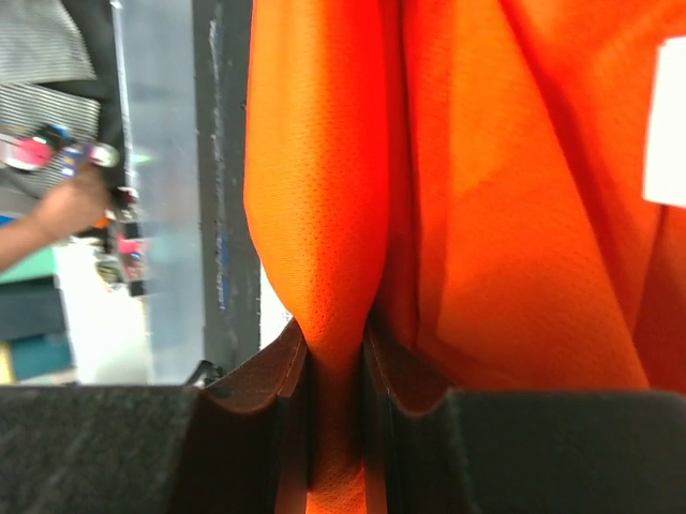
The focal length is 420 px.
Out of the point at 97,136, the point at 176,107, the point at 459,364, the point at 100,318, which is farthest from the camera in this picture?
the point at 100,318

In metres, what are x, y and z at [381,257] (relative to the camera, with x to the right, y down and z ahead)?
(0.010, -0.001, 0.112)

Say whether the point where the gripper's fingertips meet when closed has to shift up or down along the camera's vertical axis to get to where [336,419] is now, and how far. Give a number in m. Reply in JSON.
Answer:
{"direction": "down", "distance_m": 0.022}

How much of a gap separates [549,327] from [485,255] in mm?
23

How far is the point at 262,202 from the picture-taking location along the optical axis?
0.113m

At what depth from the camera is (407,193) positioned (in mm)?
124

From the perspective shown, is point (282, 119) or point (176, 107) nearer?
point (282, 119)

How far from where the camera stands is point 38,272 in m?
2.030

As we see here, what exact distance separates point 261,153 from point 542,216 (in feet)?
0.237

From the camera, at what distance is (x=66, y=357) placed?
195.9 centimetres

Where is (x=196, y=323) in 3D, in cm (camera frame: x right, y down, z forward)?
(-14.9, 6.3, 42.8)

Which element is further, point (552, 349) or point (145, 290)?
point (145, 290)

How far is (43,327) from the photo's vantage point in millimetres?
1928

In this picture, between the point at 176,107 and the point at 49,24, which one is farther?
the point at 49,24

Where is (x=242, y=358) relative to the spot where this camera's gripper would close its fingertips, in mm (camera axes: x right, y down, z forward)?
(-74, 54, 168)

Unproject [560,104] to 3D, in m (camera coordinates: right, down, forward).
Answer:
(0.049, -0.035, 0.094)

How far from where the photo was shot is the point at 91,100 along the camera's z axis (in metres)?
0.781

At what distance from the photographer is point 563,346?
9.6cm

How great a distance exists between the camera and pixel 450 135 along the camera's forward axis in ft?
0.366

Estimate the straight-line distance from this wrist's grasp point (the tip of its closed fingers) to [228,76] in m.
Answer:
0.188

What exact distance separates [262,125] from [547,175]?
0.072m

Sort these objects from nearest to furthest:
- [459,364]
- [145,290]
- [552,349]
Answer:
[552,349], [459,364], [145,290]

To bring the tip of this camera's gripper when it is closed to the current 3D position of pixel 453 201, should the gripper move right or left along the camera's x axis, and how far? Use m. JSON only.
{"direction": "right", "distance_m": 0.031}

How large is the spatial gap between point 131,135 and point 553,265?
0.690 meters

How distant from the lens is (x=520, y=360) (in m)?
0.105

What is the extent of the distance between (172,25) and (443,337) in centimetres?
36.9
